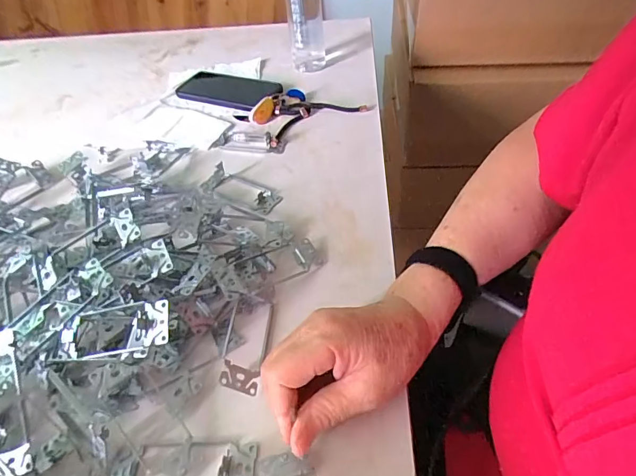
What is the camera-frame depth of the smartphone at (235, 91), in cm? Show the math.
Edge pixels: (186, 80), (278, 94)
Actual size across the view ≈ 15.1 cm
Apparent size = √((278 − 186)² + (94 − 80)²) = 93 px
Focal length ≈ 410 px
Depth = focal length × actual size / apparent size = 410 × 15.1 / 93 = 66.6 cm
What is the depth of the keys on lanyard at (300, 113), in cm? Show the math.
Edge pixels: (233, 116), (373, 106)
Actual size across the view ≈ 20.8 cm
Apparent size = √((373 − 233)² + (116 − 106)²) = 140 px
Depth = focal length × actual size / apparent size = 410 × 20.8 / 140 = 60.9 cm
